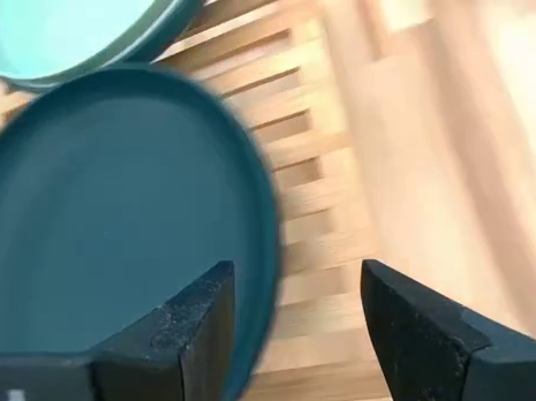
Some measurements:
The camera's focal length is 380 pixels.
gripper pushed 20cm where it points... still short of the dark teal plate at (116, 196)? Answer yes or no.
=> no
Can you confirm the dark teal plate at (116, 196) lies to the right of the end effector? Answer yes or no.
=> no
